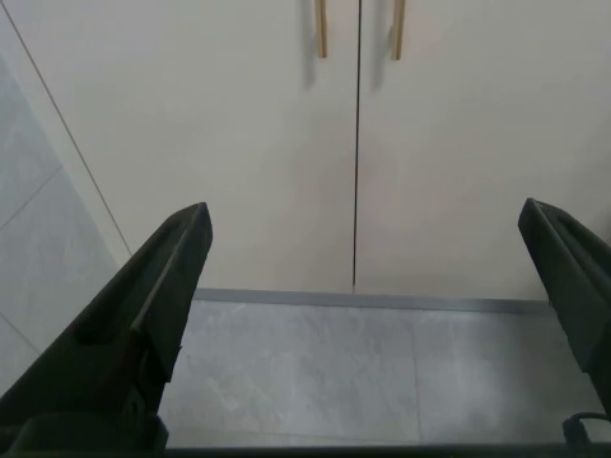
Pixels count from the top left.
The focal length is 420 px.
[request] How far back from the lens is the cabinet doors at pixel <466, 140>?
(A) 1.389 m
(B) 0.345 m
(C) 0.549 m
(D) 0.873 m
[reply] C
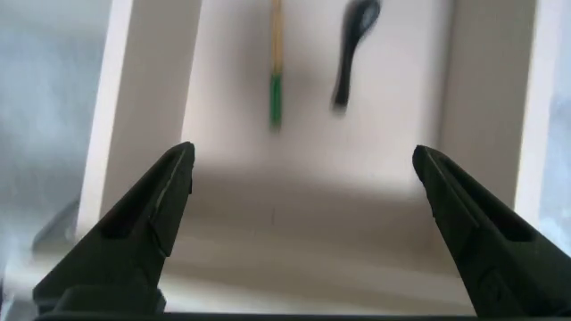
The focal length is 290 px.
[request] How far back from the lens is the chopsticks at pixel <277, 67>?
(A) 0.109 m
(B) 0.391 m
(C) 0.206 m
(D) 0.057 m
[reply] B
